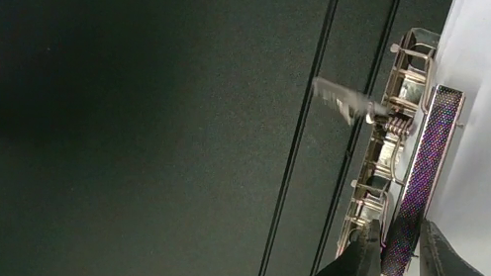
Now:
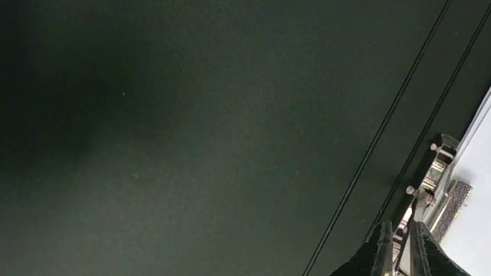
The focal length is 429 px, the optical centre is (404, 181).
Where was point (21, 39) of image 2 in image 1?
out of view
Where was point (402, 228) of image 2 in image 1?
[378, 173]
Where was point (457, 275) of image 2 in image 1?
on the gripper
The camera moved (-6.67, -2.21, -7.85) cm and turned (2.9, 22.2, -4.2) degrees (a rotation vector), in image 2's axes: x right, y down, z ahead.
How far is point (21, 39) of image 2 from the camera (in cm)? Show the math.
Match in image 1: out of view, so can't triangulate
Depth by eye ~ 16.9 cm
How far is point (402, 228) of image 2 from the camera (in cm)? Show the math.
Match in image 1: (378, 173)
Lens distortion: small
Without the rotation = (378, 173) rotated by (-2.9, -22.2, 4.2) degrees = (198, 187)
Shift in x = 198 - 402 = -204 px
Pixels from centre = 198 - 404 = -206 px
Depth = (focal length * move right - pixels from centre * move ahead) / shift = (429 * (-6.67) - (-206) * (-7.85)) / (-204) = (-2861.43 - 1617.1) / (-204) = -4478.53 / (-204) = 22.0 cm
